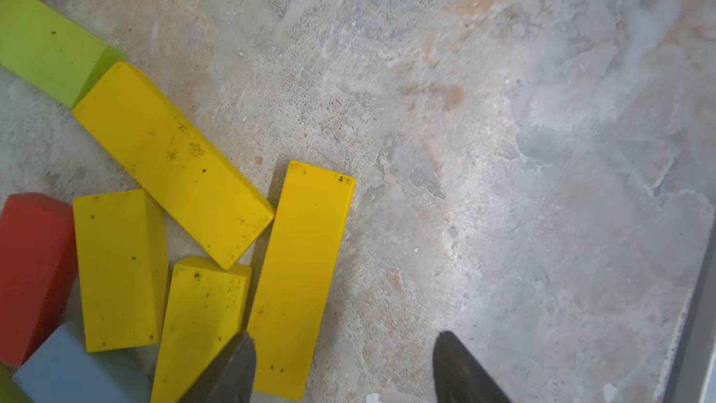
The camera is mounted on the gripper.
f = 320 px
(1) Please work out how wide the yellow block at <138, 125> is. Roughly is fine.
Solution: 3 centimeters
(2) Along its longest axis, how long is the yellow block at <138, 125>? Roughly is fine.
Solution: 8 centimeters
